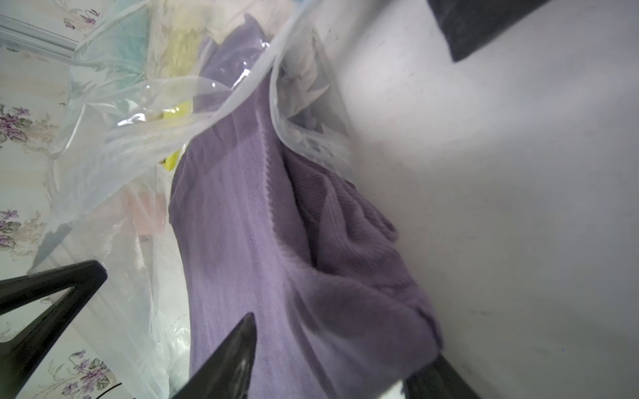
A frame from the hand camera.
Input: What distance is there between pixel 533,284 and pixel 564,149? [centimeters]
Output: 4.0
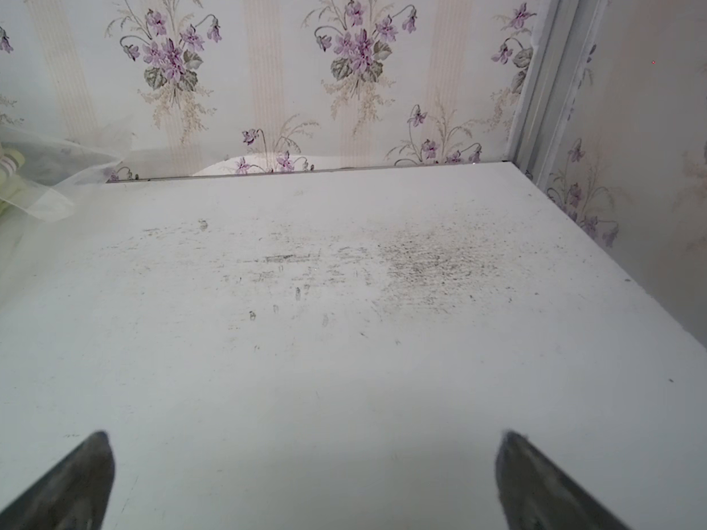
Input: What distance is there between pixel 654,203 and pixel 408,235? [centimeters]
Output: 20.9
